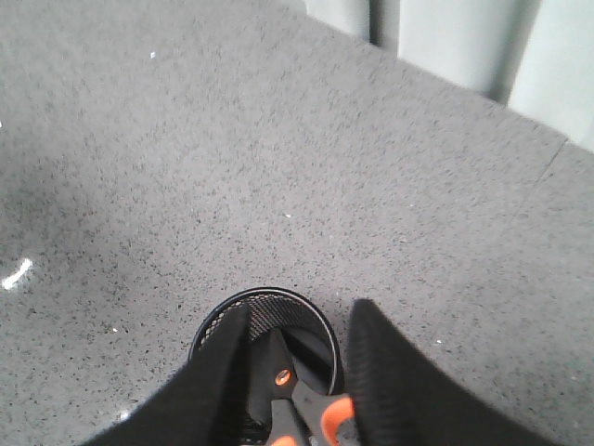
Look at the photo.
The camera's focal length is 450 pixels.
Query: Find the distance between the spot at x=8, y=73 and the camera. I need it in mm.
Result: 542
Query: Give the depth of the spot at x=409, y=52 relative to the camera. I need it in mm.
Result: 460
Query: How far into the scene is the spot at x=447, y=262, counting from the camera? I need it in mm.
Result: 365
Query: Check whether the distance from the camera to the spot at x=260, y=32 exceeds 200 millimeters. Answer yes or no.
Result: yes
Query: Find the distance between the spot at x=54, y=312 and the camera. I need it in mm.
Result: 394
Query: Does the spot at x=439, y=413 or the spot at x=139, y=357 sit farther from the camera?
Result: spot at x=139, y=357
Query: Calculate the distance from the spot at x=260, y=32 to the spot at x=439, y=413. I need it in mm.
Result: 502
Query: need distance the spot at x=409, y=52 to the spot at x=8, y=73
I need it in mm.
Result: 462
